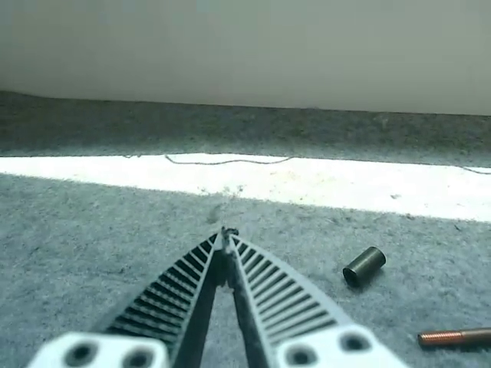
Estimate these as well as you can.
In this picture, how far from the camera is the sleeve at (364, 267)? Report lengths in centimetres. 27.7 centimetres.
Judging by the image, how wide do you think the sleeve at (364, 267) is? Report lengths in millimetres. The sleeve at (364, 267): about 20 millimetres.
